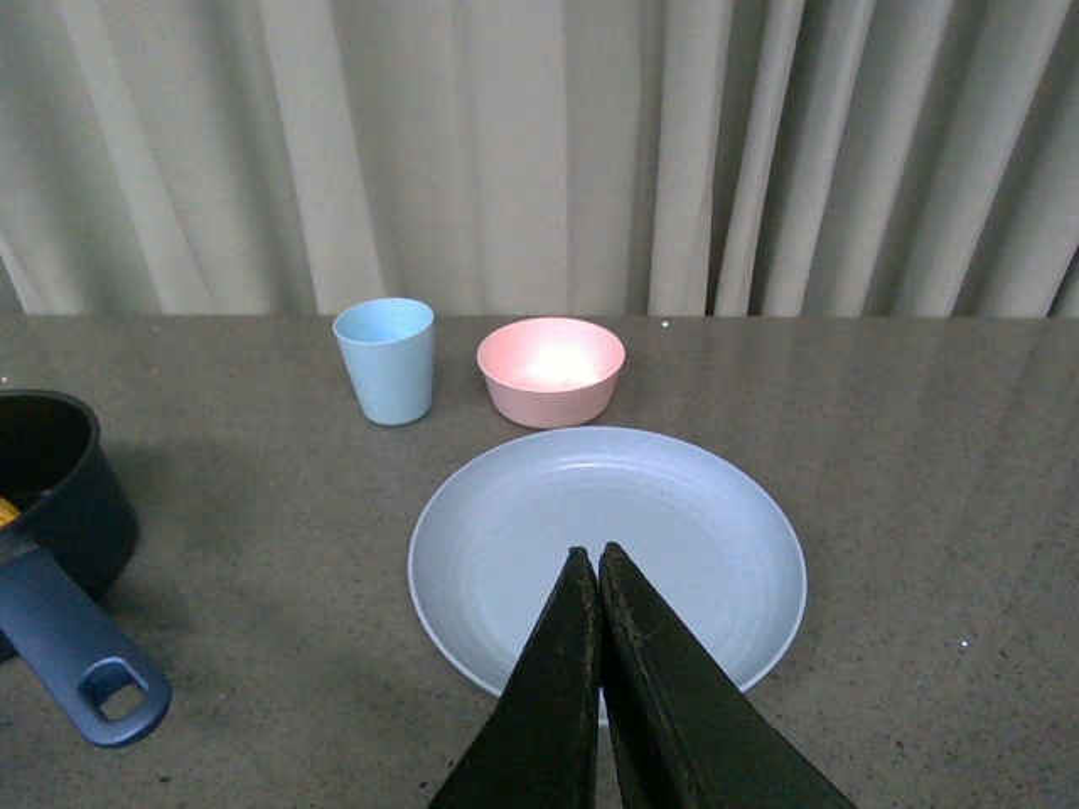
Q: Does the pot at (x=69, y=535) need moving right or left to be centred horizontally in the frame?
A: right
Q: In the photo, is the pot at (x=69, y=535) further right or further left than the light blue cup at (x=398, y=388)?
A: left
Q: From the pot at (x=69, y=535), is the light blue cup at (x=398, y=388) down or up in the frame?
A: up
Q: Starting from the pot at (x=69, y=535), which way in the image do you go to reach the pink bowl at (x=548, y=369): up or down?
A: up
